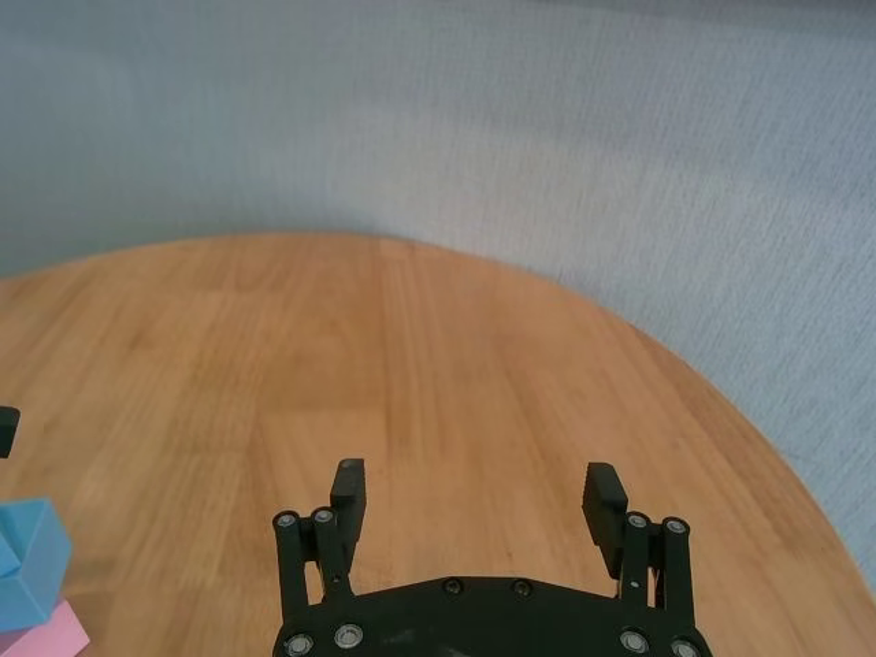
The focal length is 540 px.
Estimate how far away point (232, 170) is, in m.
0.568
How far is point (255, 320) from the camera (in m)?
0.393
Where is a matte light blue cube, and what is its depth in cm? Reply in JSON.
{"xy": [34, 537], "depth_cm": 17.7}
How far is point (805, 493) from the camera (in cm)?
29.5
